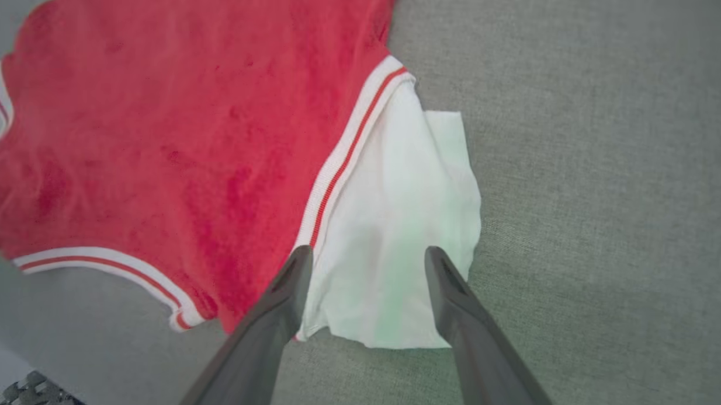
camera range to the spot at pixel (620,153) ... 14.4 cm.
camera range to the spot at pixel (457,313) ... 7.6 cm.
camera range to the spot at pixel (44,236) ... 20.7 cm.
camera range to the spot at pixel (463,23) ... 17.4 cm.
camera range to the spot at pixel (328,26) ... 18.4 cm.
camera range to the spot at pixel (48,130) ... 21.5 cm.
